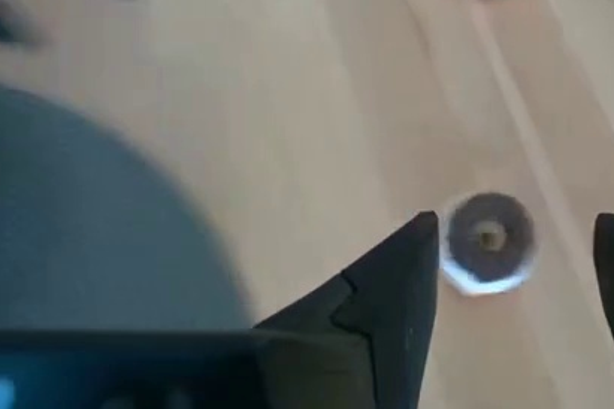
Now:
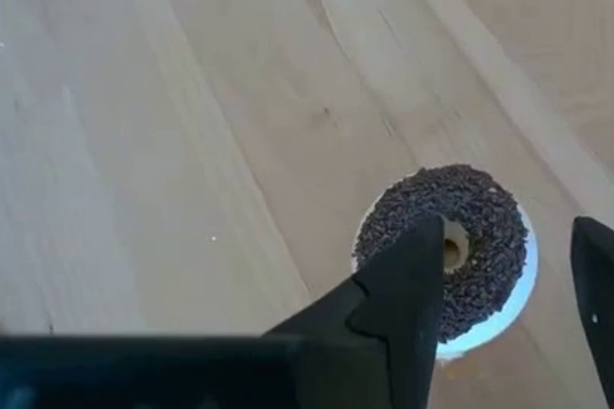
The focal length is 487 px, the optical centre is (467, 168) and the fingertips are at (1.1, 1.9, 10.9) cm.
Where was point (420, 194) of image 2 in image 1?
[485, 202]
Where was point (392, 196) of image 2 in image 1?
[470, 198]
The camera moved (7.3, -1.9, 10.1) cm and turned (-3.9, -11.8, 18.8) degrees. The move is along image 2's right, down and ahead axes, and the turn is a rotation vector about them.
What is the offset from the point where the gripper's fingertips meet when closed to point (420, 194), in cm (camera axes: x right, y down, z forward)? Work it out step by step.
In image 1: (485, 202)
Lens distortion: small
With the camera's turn undone = (485, 202) rotated by (3.9, 11.8, -18.8) degrees = (591, 145)
Shift in x = 591 - 420 = 171 px
Pixels from centre = 591 - 467 = 124 px
Depth = (focal length × move right - pixels from centre × move ahead) / shift = (487 × 7.3 - 124 × 10.1) / 171 = (3555.1 - 1252.4) / 171 = 2302.7 / 171 = 13.5 cm
Right of the camera = (x - centre x) × depth / focal length = (420 - 467) × 13.5 / 487 = -1.3 cm
Down from the camera = (y - centre y) × depth / focal length = (194 - 168) × 13.5 / 487 = 0.7 cm
From the fingertips = (right, down, depth) - fingertips = (-1.3, 0.7, 13.5) - (1.1, 1.9, 10.9) = (-2.4, -1.2, 2.6) cm
Between the fingers? no
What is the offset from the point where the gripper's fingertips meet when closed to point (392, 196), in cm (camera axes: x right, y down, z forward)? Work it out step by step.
In image 1: (470, 198)
Lens distortion: small
With the camera's turn undone = (470, 198) rotated by (3.9, 11.8, -18.8) degrees = (574, 146)
Shift in x = 574 - 392 = 182 px
Pixels from centre = 574 - 467 = 107 px
Depth = (focal length × move right - pixels from centre × move ahead) / shift = (487 × 7.3 - 107 × 10.1) / 182 = (3555.1 - 1080.7) / 182 = 2474.4 / 182 = 13.6 cm
Right of the camera = (x - centre x) × depth / focal length = (392 - 467) × 13.6 / 487 = -2.1 cm
Down from the camera = (y - centre y) × depth / focal length = (196 - 168) × 13.6 / 487 = 0.8 cm
From the fingertips = (right, down, depth) - fingertips = (-2.1, 0.8, 13.6) - (1.1, 1.9, 10.9) = (-3.2, -1.1, 2.7) cm
Between the fingers? no
